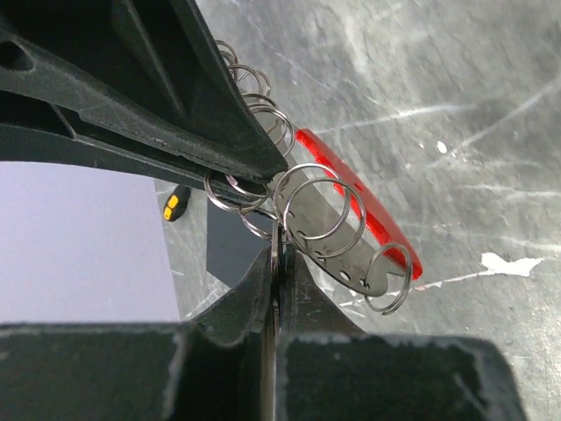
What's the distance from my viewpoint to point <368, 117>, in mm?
292
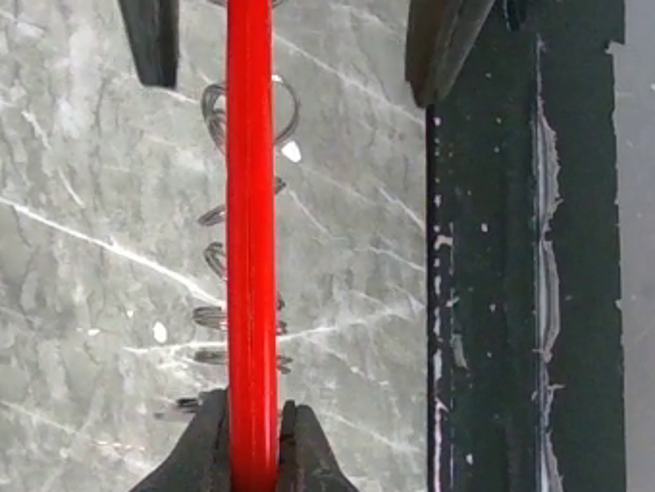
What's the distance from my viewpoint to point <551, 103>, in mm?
461
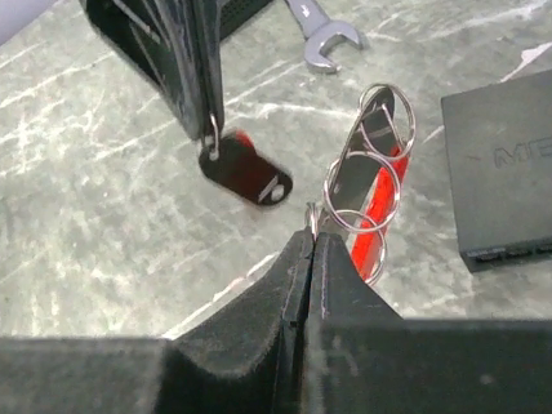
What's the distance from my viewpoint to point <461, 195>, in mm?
279
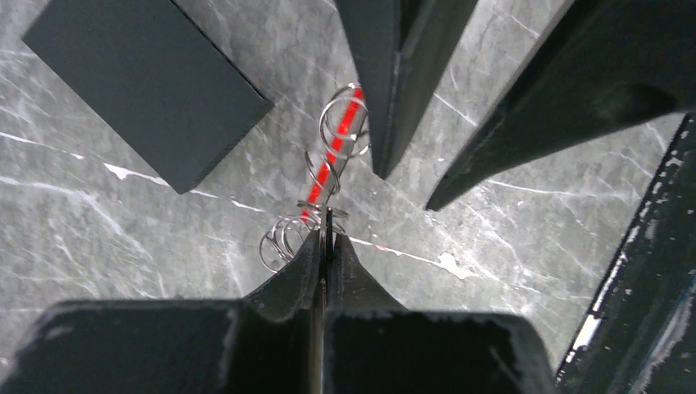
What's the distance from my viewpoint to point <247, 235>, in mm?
305
